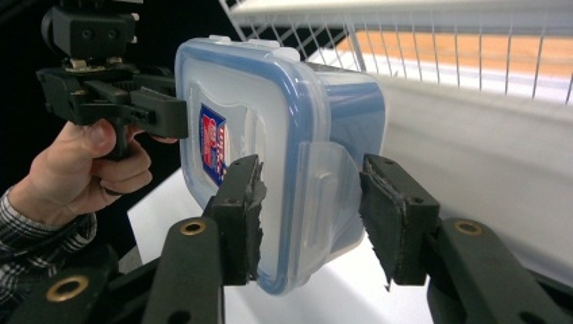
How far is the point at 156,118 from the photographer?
0.173 meters

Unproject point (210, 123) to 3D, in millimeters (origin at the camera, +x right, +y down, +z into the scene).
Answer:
(-41, -21, 160)

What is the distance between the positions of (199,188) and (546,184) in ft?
0.892

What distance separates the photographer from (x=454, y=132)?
12.19 inches

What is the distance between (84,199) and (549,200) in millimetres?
390

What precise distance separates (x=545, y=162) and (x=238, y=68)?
0.911 ft

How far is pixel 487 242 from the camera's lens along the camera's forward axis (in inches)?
2.49

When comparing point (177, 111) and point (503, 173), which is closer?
point (177, 111)

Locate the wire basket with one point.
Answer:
[433,46]

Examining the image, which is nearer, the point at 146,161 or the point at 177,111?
the point at 177,111

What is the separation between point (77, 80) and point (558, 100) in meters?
0.406

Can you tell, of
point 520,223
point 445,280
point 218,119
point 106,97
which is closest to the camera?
point 445,280

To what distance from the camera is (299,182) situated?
0.295 feet

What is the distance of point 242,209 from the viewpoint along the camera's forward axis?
69 mm

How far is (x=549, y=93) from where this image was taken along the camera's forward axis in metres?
0.297

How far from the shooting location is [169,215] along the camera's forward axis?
457 millimetres

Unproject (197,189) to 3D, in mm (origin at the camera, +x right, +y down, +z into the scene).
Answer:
(-57, 18, 189)

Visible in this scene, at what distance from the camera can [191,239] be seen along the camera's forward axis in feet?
0.204
